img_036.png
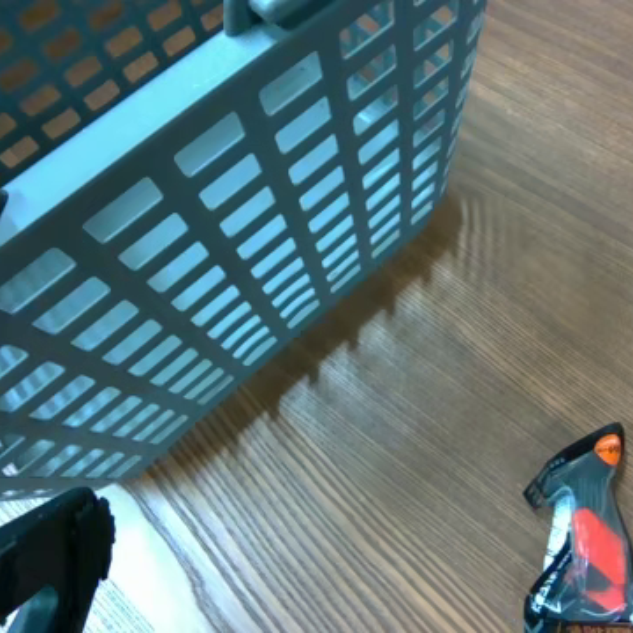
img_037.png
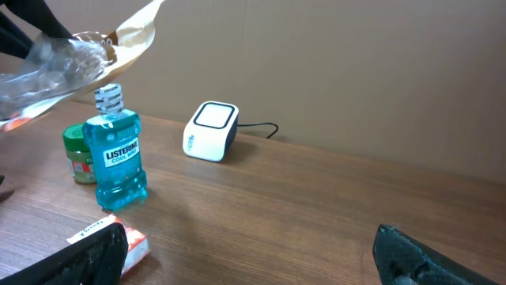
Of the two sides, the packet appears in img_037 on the left.
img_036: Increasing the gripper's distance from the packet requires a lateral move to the left.
